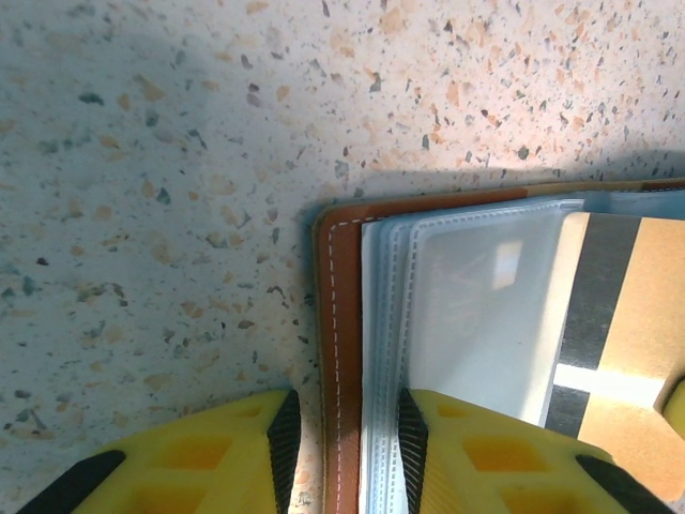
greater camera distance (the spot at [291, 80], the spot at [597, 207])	the spot at [597, 207]
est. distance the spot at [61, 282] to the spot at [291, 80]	5.0cm
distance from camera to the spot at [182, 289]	7.4cm
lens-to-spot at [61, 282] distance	6.5cm
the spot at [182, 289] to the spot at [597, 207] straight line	10.5cm
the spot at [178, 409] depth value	8.0cm
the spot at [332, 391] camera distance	8.9cm
